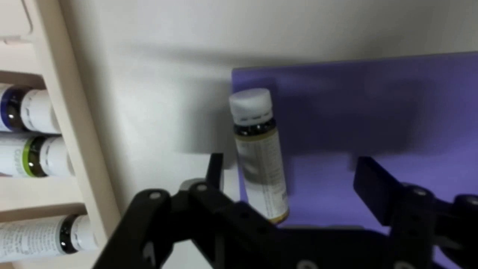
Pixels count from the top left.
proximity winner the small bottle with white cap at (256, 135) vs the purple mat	The small bottle with white cap
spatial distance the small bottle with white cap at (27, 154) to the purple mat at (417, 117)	21.9 cm
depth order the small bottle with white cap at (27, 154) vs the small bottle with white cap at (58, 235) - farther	The small bottle with white cap at (58, 235)
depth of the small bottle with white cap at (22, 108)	13.2 cm
